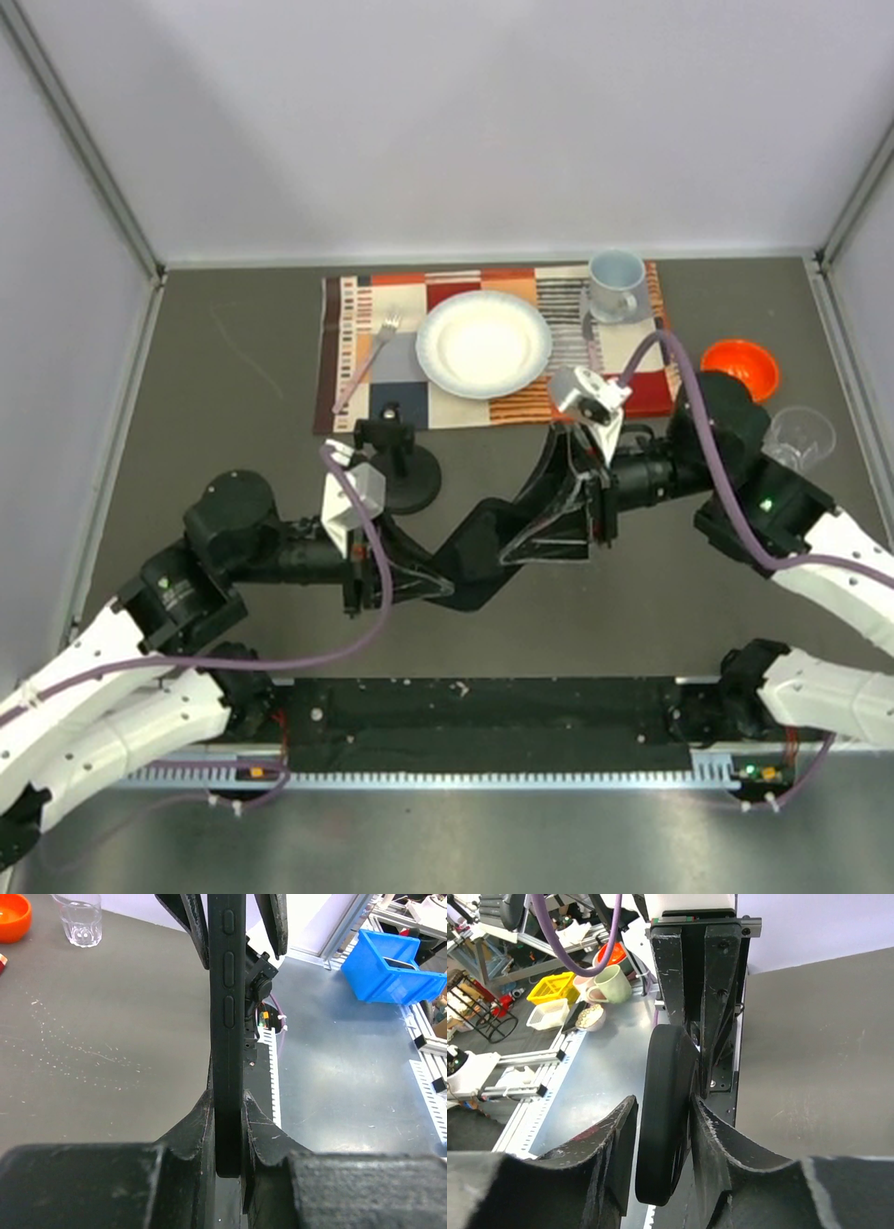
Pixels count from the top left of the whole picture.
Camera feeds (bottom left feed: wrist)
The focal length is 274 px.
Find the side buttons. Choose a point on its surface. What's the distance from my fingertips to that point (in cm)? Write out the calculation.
Where the fingertips would meet: pixel (228, 1097), depth ≈ 14.9 cm
Side buttons: pixel (230, 963), depth ≈ 8.8 cm
Forward = object depth − fingertip depth = 8.8 − 14.9 = -6.1 cm
Right of the fingertips ≈ 0.0 cm
Down from the fingertips ≈ -5.1 cm
Distance = √(forward² + right² + down²) = √((-6.1)² + 0.0² + (-5.1)²) = 8.0 cm
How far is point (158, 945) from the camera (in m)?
0.629
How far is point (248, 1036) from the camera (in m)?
0.529
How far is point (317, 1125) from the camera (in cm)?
47.3
